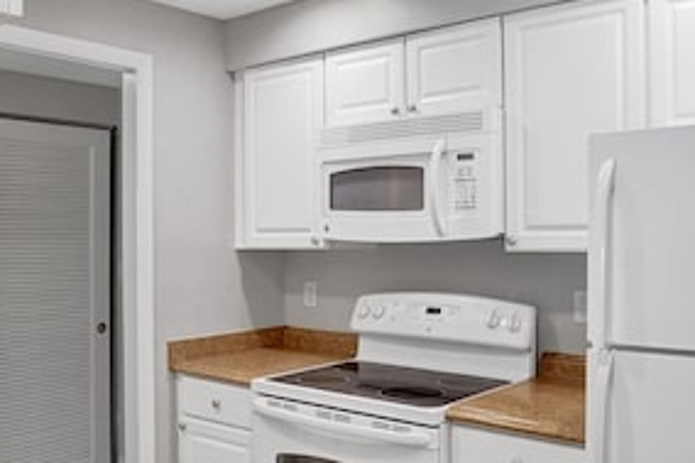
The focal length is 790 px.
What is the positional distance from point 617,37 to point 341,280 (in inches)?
63.3

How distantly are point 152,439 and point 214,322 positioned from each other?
543 mm

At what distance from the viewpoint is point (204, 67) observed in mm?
3438

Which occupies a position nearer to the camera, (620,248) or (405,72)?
(620,248)

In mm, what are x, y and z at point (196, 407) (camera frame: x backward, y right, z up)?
(-3142, -595, -698)

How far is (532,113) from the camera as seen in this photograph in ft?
8.49

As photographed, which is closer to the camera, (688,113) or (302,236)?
(688,113)

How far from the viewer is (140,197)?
315cm

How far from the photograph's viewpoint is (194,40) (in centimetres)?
340

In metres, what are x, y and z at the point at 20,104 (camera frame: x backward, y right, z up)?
(-4.20, -1.73, 0.68)

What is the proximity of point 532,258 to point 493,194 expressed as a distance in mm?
359

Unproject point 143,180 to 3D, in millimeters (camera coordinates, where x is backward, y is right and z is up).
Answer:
(-3150, -813, 207)

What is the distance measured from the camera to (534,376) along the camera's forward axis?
9.15 feet

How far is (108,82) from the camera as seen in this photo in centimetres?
444

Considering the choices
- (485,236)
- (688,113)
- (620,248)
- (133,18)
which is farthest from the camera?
(133,18)

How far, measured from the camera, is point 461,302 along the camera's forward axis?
296cm

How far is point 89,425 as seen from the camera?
4.53 metres

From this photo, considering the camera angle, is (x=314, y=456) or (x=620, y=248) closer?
(x=620, y=248)

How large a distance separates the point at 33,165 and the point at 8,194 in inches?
8.4

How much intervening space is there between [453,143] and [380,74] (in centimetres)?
50

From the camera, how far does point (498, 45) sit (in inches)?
105

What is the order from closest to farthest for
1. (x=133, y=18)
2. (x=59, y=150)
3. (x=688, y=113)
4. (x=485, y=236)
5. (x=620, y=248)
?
(x=620, y=248) < (x=688, y=113) < (x=485, y=236) < (x=133, y=18) < (x=59, y=150)

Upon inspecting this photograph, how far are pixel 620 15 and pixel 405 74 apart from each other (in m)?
0.84
